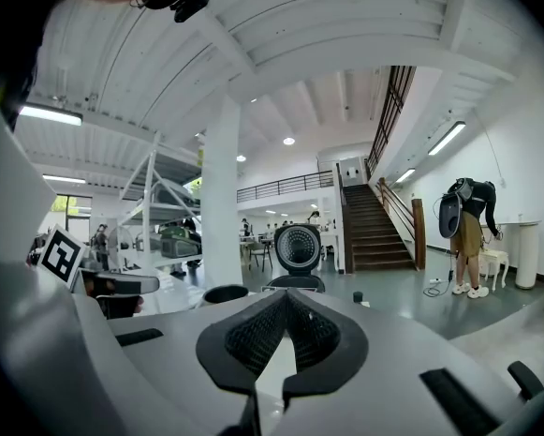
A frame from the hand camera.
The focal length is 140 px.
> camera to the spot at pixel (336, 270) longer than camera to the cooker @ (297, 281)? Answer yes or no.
yes
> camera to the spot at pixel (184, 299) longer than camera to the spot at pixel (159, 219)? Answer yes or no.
no
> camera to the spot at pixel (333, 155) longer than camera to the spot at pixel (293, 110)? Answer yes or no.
yes
